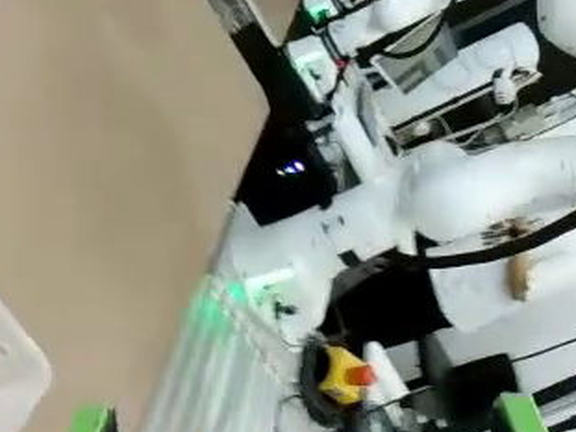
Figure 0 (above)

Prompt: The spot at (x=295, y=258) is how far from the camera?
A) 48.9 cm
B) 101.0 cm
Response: B

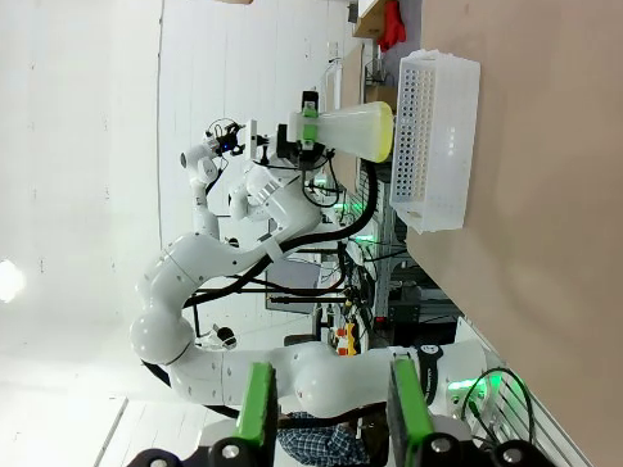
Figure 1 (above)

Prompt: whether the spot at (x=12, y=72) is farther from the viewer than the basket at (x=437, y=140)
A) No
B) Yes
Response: B

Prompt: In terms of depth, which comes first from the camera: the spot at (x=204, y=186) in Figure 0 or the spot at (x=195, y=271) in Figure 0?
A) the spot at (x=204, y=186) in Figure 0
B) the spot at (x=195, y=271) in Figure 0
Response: B

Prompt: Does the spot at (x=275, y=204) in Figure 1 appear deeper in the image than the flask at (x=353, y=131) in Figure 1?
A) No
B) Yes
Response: B

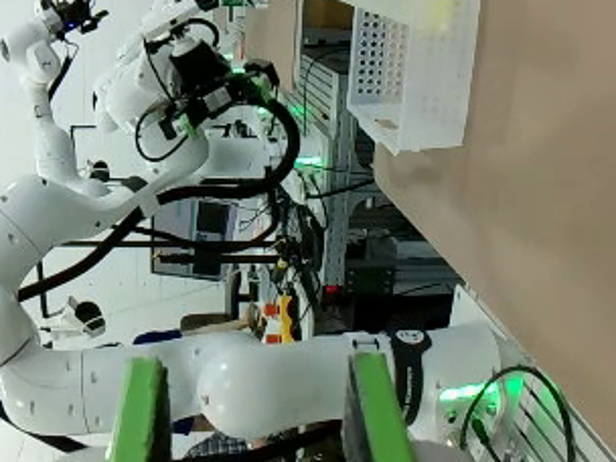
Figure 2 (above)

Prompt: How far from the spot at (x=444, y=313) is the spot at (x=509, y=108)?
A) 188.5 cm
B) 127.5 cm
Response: A

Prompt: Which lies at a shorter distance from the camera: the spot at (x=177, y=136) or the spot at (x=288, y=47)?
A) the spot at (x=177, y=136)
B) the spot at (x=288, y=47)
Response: A

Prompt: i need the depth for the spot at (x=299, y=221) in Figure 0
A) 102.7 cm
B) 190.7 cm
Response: A

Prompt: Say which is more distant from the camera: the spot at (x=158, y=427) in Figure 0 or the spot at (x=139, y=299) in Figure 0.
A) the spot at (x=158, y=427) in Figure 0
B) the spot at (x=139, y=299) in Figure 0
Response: A

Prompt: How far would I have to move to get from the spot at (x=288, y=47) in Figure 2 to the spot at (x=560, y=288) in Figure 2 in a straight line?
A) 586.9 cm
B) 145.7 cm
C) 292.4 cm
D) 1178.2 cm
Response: B

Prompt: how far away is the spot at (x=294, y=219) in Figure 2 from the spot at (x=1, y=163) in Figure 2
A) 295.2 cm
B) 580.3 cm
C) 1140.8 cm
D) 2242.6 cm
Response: A

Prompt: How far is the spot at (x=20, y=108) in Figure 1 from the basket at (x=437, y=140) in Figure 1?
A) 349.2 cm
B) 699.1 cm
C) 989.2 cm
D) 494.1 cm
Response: D

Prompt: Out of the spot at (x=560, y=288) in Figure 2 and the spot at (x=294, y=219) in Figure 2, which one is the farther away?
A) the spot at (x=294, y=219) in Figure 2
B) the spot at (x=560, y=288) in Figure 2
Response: A

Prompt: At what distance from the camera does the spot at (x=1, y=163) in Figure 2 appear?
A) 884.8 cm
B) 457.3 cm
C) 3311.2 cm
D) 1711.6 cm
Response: B

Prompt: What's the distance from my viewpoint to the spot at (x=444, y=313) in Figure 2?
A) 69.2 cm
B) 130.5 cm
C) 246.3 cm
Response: C

